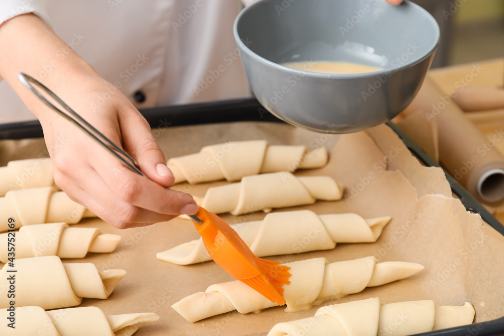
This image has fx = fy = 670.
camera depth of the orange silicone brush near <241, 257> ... 402 mm.
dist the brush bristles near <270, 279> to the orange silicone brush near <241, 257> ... 38 mm.
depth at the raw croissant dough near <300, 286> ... 434 mm.
